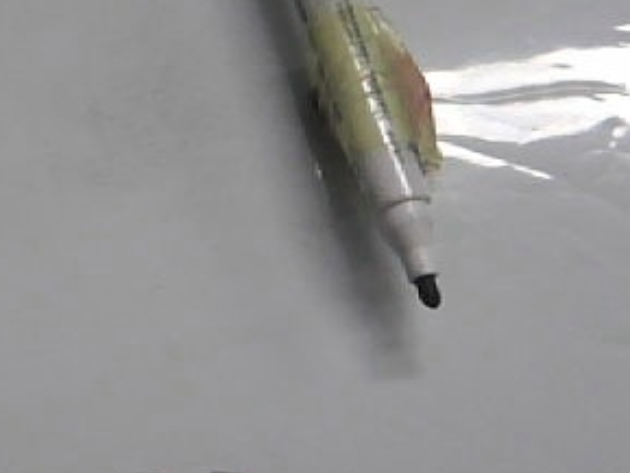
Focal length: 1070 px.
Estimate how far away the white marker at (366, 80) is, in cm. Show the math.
Real span ≈ 2.7 cm
Endpoints: (319, 104), (412, 57)
Span in pixels = √((412 − 319)² + (104 − 57)²) = 104 px
Distance = focal length × real span / span in pixels = 1070 × 2.7 / 104 = 27.8 cm
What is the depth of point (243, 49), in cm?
30.5
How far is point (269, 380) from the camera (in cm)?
26.9
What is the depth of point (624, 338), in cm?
26.7
